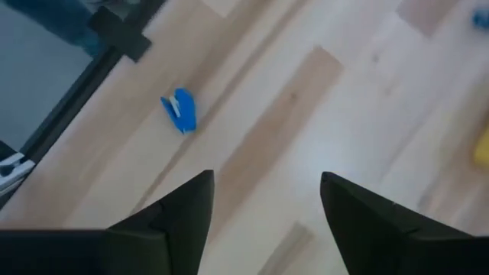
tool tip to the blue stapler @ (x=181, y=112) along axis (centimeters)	12
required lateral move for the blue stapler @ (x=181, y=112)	left
